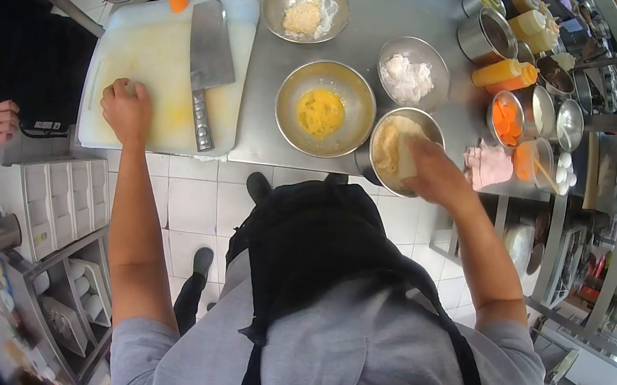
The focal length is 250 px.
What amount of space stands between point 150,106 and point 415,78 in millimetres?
534

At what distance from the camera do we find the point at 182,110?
1.279 feet

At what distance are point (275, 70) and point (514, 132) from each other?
0.645 metres

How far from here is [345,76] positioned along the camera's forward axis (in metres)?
0.427

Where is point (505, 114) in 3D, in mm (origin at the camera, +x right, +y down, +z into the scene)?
(526, -209, 495)

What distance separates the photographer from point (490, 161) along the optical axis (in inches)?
20.44

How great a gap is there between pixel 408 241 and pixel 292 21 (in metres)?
1.457

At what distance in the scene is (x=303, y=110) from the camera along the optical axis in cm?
45.7

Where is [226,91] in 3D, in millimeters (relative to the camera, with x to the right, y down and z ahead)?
(-150, -177, 406)

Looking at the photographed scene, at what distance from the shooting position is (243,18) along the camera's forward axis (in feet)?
1.293

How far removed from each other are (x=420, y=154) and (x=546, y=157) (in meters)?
0.601

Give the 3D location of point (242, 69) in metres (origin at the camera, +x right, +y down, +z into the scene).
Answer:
(-0.125, -0.219, 0.404)

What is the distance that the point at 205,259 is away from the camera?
1.325 metres

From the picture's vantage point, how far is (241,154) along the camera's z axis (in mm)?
464

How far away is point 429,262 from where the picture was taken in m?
1.558

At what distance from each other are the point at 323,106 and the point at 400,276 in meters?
0.334

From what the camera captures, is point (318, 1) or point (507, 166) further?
point (507, 166)

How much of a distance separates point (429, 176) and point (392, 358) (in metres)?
0.275

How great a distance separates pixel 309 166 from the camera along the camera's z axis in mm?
488
